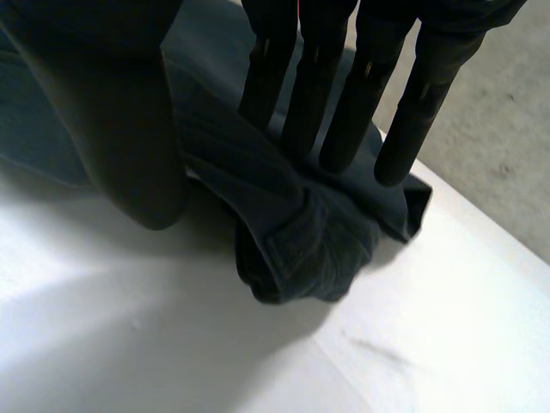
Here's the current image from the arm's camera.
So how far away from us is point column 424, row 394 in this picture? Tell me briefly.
Somewhere near 0.190 metres.

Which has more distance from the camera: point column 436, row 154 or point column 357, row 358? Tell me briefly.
Point column 436, row 154 is the more distant one.

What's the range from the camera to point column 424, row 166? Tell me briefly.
Maybe 0.633 metres.

